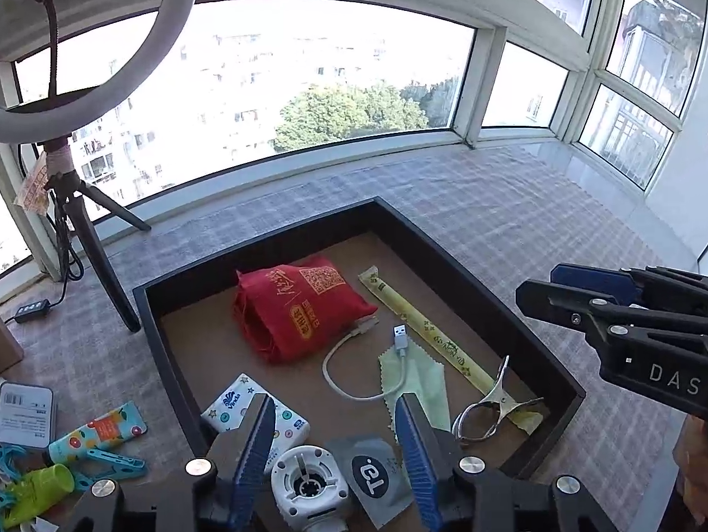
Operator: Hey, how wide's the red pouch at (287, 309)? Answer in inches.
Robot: Just about 4.3 in.
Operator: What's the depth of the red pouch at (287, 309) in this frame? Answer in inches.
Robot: Estimated at 12.1 in.
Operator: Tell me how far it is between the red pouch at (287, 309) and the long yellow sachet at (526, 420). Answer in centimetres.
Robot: 26.3 cm or so.
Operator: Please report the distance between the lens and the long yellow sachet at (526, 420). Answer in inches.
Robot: Depth: 11.3 in.
